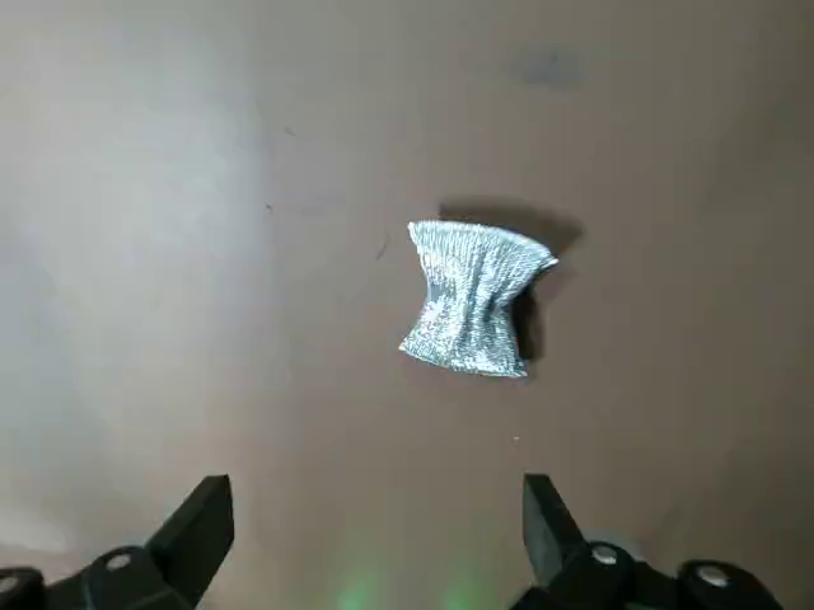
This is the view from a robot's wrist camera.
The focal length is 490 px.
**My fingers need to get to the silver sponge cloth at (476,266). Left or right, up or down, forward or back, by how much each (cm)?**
right: 5.2 centimetres, up: 6.1 centimetres and forward: 17.7 centimetres

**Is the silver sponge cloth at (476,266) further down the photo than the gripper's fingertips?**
no

